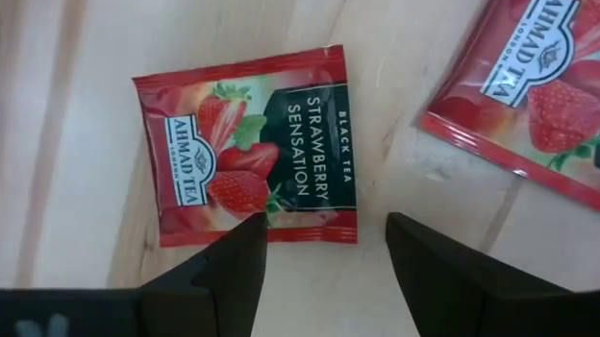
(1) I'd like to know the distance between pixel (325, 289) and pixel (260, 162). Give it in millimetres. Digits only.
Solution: 50
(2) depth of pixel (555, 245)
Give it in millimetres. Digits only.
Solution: 95
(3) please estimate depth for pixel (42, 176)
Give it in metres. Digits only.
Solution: 0.120
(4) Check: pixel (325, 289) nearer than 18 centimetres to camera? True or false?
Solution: true
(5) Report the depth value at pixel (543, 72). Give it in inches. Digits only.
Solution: 3.4
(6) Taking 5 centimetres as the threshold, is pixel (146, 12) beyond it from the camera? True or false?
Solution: true
